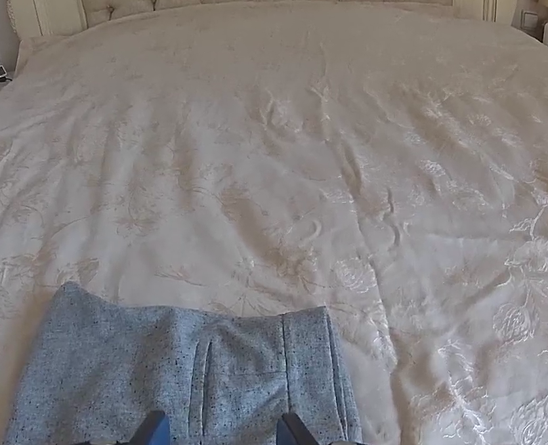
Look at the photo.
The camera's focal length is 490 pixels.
additional distance point (376,11) beyond point (336,357) = 41.9 in.
point (546,391) distance from point (447,216) = 12.2 in.
estimated depth of point (209,196) = 29.0 in.
